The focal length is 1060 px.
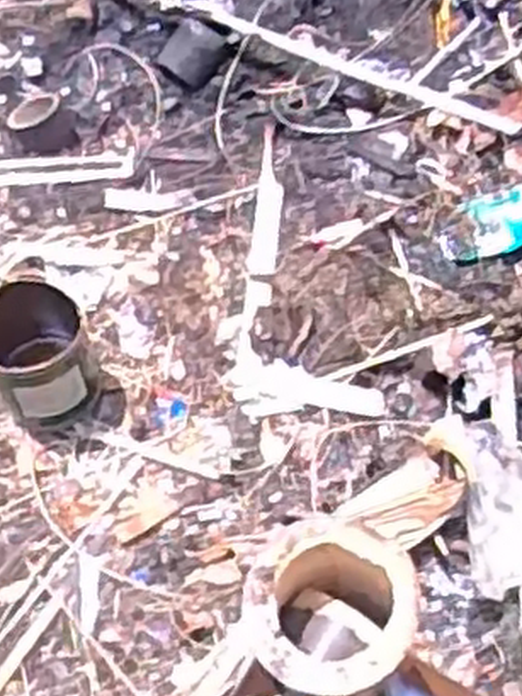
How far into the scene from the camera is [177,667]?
0.92 meters

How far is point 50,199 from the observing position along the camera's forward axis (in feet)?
3.92

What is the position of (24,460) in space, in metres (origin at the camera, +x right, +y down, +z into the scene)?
(-0.232, 0.111, 1.035)

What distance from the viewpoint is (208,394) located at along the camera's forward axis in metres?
1.06

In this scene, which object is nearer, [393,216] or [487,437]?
[487,437]

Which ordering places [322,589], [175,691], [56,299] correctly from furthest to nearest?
[56,299]
[175,691]
[322,589]

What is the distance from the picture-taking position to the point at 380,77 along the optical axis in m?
1.23

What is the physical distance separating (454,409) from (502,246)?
0.619 feet

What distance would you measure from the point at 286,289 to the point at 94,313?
0.20m

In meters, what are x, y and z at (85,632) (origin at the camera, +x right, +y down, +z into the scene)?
(-0.158, 0.256, 0.945)

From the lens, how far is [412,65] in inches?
48.46

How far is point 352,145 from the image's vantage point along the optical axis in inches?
46.32

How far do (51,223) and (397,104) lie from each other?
40.7 centimetres

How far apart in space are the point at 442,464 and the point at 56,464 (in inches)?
14.69

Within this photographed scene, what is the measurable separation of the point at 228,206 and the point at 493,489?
43.9cm

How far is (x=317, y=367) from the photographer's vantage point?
1047 millimetres

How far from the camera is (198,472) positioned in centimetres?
102.0

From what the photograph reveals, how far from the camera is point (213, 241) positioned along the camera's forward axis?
1155mm

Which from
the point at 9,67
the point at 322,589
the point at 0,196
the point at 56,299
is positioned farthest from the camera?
the point at 9,67

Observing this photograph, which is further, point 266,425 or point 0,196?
point 0,196

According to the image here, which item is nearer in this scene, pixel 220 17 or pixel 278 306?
pixel 278 306

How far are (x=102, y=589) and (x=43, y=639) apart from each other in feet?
0.22

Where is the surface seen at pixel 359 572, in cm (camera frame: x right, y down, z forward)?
(4.9, 11.2, 52.5)
